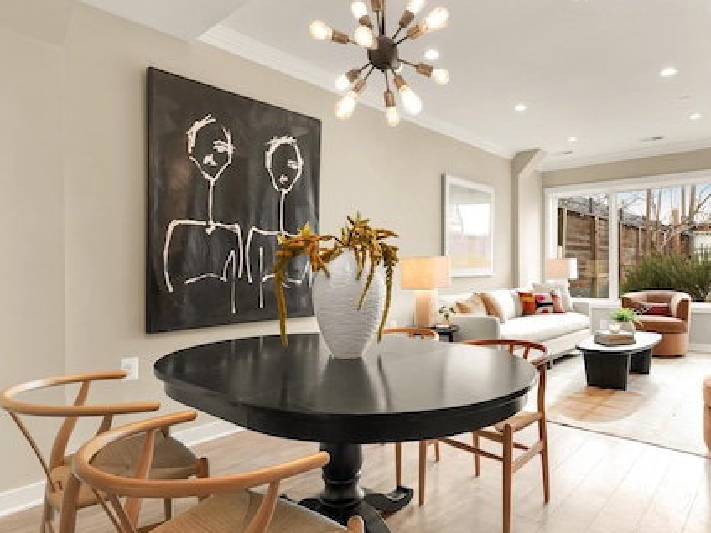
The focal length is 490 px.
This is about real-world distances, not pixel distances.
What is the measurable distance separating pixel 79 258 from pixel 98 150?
60cm

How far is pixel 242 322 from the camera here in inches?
134

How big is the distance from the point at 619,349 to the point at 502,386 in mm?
3091

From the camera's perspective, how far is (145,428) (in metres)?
1.35

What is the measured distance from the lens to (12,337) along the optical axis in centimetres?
251

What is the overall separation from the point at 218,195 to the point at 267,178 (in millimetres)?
386

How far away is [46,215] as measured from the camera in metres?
2.61

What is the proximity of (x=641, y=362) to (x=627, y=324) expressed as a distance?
0.57 metres

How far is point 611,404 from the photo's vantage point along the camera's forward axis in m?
3.55

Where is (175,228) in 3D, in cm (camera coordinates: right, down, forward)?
(-104, -23, 311)

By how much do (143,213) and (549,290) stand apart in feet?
15.6

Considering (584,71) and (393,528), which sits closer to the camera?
(393,528)

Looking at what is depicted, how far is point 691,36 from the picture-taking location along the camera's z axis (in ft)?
9.76

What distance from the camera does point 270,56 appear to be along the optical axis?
3605 millimetres

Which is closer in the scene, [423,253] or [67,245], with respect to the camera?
[67,245]

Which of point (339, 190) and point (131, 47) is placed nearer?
point (131, 47)

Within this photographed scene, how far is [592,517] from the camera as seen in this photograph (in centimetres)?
201

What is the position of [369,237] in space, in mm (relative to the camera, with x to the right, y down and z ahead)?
(64, -108, 1801)

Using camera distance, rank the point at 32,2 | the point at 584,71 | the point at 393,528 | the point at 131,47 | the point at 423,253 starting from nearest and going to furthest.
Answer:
the point at 393,528 < the point at 32,2 < the point at 131,47 < the point at 584,71 < the point at 423,253

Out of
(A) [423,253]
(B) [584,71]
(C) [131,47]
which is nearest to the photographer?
(C) [131,47]

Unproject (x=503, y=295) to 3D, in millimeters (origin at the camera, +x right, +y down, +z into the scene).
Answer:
(1691, 330, 5307)

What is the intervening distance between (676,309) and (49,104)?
6.02m

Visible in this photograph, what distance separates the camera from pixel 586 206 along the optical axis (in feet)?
22.2
